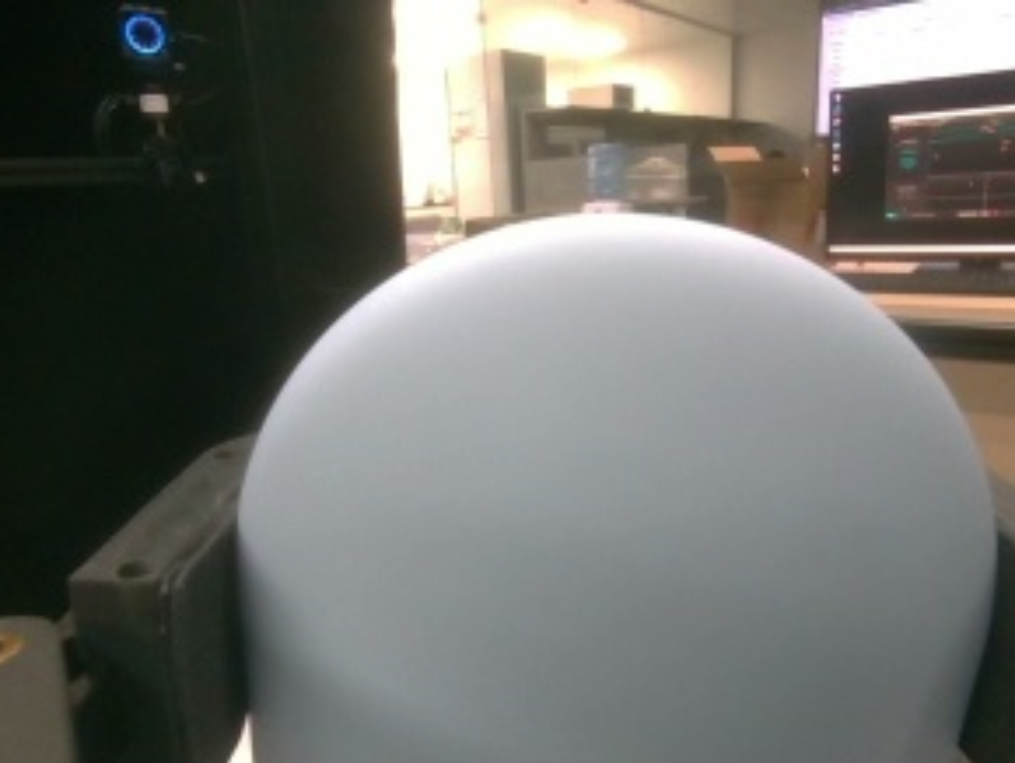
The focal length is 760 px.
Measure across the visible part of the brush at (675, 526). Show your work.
True size ≈ 7.4 cm
Edge pixels: (239, 526), (995, 526)
Apparent size = 995 − 239 = 756 px
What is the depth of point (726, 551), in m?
0.066
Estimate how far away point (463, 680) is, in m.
0.067
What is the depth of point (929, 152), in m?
1.581
